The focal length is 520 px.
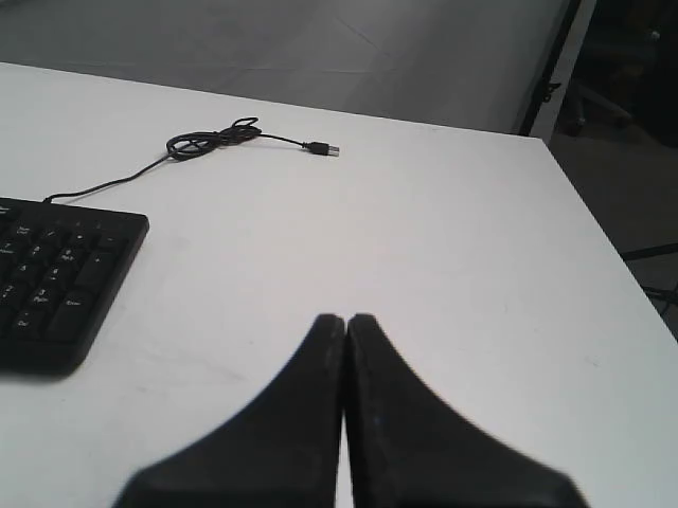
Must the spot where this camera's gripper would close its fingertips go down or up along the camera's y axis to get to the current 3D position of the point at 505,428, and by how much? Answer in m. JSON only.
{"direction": "down", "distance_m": 0.081}

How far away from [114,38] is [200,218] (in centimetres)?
79.5

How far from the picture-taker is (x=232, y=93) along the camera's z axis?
3.683ft

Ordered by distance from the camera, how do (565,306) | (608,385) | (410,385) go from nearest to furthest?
1. (410,385)
2. (608,385)
3. (565,306)

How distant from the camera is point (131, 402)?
28.5cm

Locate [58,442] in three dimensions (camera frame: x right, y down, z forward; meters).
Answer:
(-0.138, 0.104, 0.261)

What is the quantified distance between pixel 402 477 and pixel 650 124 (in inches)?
133.48

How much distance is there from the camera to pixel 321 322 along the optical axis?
0.352 feet

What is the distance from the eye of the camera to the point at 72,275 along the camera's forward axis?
327 mm

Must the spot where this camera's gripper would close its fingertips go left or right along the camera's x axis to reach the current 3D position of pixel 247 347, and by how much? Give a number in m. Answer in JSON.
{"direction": "left", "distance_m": 0.059}

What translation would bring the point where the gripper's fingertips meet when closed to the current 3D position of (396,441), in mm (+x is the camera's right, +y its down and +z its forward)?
(6, -8, -55)

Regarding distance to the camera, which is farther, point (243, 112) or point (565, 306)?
point (243, 112)

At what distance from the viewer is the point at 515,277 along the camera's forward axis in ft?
1.42

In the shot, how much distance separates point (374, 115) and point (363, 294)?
0.82m

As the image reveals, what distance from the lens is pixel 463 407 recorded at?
0.32 metres

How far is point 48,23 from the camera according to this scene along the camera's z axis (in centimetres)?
103.2

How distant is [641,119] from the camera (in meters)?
2.90

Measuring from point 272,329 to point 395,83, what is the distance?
0.86 meters

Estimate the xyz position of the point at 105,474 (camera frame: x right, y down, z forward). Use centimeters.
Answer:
(-11.1, 11.6, 25.1)

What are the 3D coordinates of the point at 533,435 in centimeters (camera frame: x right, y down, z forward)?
(11.4, 11.9, 30.8)

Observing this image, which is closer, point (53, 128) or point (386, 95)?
point (53, 128)

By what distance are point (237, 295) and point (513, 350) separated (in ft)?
0.64

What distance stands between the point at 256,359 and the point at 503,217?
0.986 feet

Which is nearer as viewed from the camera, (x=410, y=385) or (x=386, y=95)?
(x=410, y=385)

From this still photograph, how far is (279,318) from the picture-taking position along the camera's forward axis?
35.4cm

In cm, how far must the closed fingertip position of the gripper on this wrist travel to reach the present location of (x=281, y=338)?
22.5

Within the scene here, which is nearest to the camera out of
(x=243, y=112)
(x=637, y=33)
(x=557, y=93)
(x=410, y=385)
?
(x=410, y=385)
